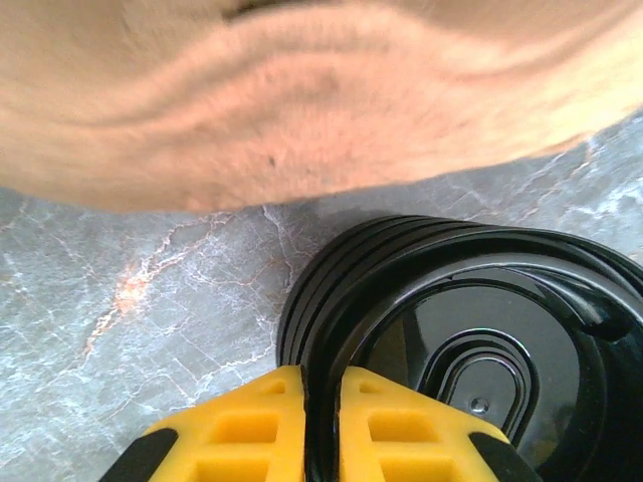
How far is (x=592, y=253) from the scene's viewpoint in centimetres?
8.6

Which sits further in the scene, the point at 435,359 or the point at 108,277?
the point at 108,277

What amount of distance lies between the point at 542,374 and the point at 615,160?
0.376 ft

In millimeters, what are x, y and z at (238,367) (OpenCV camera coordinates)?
(-32, 51, 160)

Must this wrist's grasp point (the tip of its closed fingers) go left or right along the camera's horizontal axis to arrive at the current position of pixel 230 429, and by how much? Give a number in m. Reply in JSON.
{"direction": "left", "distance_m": 0.017}

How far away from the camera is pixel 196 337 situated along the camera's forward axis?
0.515 ft

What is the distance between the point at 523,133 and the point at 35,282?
0.201m

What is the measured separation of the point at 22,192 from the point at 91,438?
0.328ft

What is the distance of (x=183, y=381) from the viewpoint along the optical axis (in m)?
0.158

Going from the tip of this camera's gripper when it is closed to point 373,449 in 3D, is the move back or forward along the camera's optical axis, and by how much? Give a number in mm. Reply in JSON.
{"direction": "back", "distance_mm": 36}

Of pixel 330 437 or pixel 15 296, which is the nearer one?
pixel 330 437

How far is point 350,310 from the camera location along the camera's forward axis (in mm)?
82

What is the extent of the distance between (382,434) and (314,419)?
0.053 feet

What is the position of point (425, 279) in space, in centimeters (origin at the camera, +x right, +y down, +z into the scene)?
(2.2, 0.8, 7.9)

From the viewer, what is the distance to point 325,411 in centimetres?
8.0

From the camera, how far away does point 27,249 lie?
5.81 inches

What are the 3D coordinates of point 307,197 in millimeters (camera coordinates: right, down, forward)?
(-3, -17, 155)

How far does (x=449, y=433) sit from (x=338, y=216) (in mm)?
104

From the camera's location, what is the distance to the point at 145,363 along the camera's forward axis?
0.512 ft

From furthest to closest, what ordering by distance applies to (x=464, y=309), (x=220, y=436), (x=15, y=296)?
(x=15, y=296) > (x=464, y=309) > (x=220, y=436)

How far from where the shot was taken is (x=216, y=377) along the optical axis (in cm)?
15.9

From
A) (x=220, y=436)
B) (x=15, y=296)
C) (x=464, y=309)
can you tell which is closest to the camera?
(x=220, y=436)

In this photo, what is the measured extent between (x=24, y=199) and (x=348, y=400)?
0.469 feet

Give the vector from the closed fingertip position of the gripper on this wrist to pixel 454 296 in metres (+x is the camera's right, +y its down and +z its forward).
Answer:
(0.034, -0.021, 0.006)

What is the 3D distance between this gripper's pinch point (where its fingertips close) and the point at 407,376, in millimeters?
25

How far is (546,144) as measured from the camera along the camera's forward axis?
162 mm
